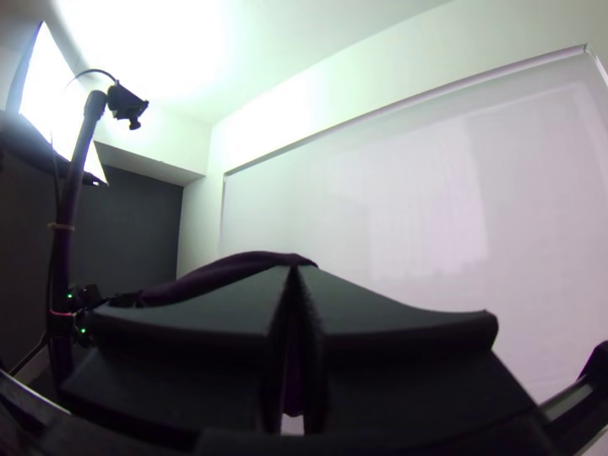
<question>From the camera, how far is pixel <351, 187>? Measure in mm. Roughly is fine.</question>
<answer>It's 1062 mm away.</answer>
<question>how far apart pixel <471, 113> and pixel <110, 154>
Measure in mm. Roughly is fine.</question>
<answer>Roughly 1925 mm in a straight line.</answer>
<question>Measured from the camera, is pixel <268, 85> farther than pixel <512, 136>? (Y/N)</question>
<answer>Y</answer>
<question>Pixel <268, 85> to pixel <527, 59>, how far? Measure in mm. Roughly is fine.</question>
<answer>Somewhere around 1274 mm.</answer>
<question>Pixel <504, 67> to pixel <512, 136>, how far? Measure in mm. Roughly is fine.</question>
<answer>The distance is about 244 mm.</answer>
<question>Okay, pixel <110, 154> versus pixel <527, 59>: which one's closer to the camera?</question>
<answer>The nearer one is pixel <527, 59>.</answer>
<question>Is pixel <471, 113> less than 1300 mm from the camera? (Y/N)</question>
<answer>Y</answer>
